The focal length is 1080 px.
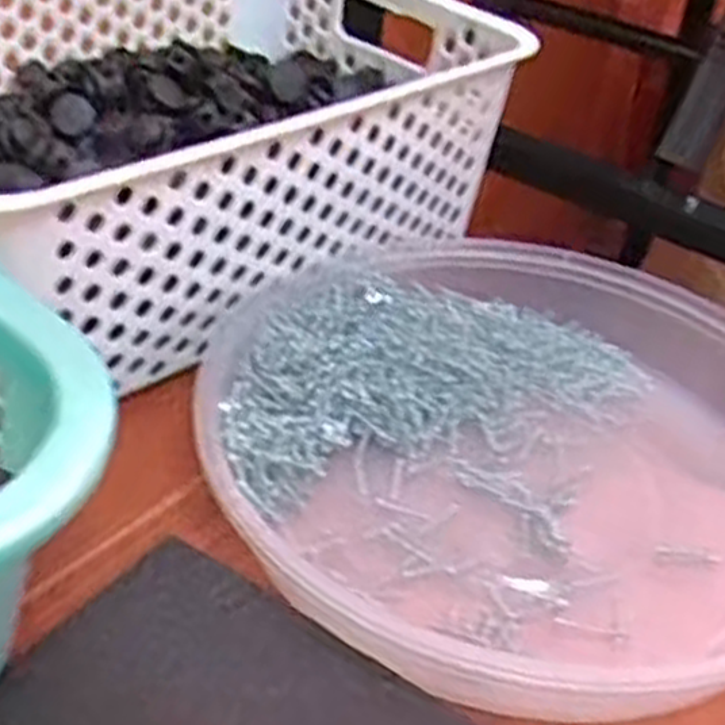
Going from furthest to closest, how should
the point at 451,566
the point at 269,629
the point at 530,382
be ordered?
the point at 530,382 > the point at 451,566 > the point at 269,629

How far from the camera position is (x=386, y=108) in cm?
44.0

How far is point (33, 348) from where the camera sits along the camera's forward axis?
0.294 meters

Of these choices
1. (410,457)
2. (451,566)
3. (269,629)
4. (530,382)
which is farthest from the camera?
(530,382)

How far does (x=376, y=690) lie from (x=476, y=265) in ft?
0.731

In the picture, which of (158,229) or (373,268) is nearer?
(158,229)

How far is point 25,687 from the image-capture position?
0.313 m

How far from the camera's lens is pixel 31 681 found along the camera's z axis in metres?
0.316

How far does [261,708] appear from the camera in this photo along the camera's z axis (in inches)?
12.54

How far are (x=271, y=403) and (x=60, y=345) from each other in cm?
12.8

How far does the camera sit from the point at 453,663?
341 millimetres

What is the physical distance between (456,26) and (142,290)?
0.229 metres

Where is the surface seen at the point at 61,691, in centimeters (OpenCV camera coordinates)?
(-8.7, 9.6, 31.4)

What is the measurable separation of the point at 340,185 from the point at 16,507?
23.1 centimetres

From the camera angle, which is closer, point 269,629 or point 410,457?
point 269,629

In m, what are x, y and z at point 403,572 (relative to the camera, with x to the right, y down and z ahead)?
(0.014, 0.071, 0.369)

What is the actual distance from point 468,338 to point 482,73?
12.0cm

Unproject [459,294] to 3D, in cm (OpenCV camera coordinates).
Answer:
(4.3, -3.1, 48.5)

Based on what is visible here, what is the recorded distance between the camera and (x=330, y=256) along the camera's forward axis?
0.469 m

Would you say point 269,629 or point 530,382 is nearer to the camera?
point 269,629

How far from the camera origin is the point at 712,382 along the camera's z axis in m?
0.463

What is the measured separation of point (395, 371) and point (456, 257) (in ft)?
0.279

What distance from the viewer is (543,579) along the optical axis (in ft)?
1.220
